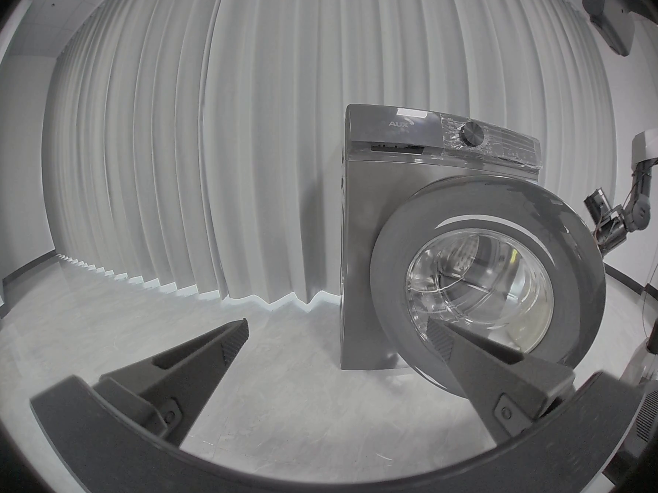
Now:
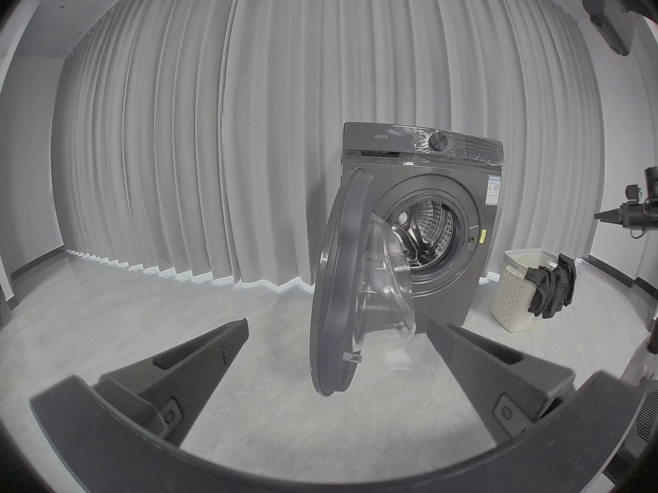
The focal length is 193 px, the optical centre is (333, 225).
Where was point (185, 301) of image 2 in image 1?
[167, 319]
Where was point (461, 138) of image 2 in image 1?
[497, 132]
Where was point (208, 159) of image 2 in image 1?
[188, 158]
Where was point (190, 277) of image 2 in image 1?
[175, 290]
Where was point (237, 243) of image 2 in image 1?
[222, 255]
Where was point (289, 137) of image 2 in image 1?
[280, 131]
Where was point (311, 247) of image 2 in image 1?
[306, 260]
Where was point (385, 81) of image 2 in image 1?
[393, 67]
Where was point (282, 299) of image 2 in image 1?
[274, 319]
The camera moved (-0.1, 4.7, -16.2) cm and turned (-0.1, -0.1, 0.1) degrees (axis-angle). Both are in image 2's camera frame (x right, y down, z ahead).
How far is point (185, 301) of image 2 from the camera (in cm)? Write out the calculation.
Same point in image 1: (167, 319)
Lens distortion: too large to triangulate
Estimated depth ≈ 93.1 cm
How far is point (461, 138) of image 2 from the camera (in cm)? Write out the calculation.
Same point in image 1: (497, 132)
Lens distortion: too large to triangulate
Estimated depth ≈ 53.2 cm
